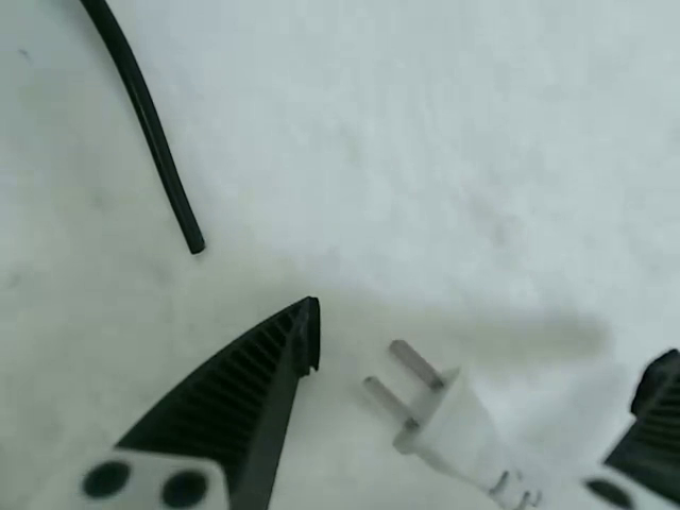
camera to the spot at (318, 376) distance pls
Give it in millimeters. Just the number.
131
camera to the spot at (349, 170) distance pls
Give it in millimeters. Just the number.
120
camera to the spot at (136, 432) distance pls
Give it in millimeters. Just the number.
84
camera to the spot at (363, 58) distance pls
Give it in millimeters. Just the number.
115
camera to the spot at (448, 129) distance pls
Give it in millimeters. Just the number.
116
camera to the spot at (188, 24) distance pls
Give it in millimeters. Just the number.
118
